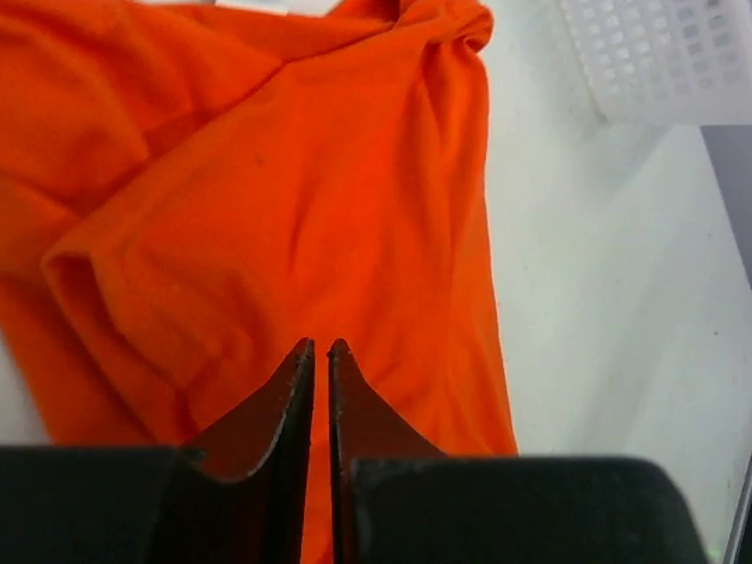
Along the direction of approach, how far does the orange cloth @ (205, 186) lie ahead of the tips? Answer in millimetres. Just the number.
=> 62
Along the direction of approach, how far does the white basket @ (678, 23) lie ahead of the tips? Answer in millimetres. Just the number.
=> 235
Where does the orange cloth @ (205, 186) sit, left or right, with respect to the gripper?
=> left
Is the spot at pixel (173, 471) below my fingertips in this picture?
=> yes
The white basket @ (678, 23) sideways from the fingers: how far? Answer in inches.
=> 7.9 to the right
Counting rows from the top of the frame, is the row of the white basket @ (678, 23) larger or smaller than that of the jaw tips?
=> smaller
